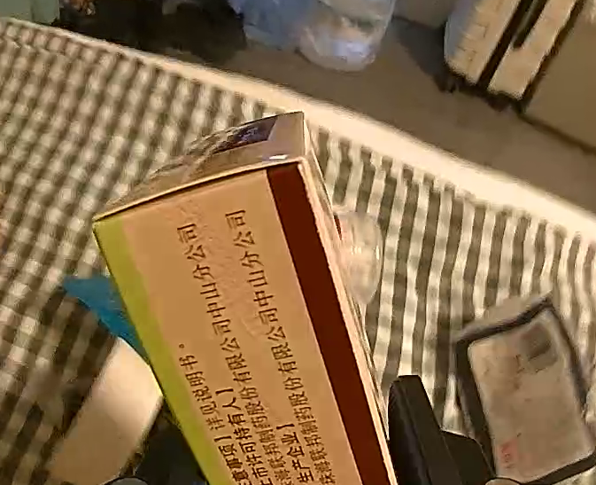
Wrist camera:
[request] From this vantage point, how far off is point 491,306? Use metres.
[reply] Relative to the camera, point 491,306 sits at a depth of 0.386 m.
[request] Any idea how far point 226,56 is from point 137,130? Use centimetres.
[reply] A straight line from point 226,56 to point 137,130 would be 117.5 cm long.
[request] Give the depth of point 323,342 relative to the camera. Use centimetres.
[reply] Looking through the camera, point 323,342 is about 7.4 cm away.
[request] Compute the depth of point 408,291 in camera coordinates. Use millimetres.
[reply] From where the picture was taken, point 408,291 is about 390 mm away.
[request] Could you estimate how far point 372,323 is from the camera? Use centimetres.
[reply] Point 372,323 is at a depth of 36.8 cm.
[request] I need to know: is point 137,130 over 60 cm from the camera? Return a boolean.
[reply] False
